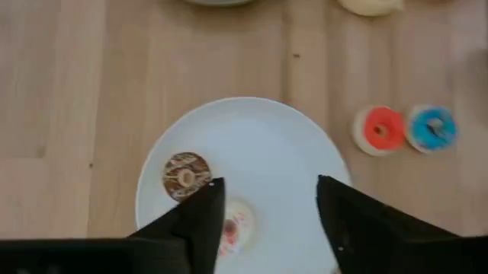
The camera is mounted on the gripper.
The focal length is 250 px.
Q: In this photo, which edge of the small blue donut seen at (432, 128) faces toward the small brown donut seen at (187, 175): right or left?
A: left
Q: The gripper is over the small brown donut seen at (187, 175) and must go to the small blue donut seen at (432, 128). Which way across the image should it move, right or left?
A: right
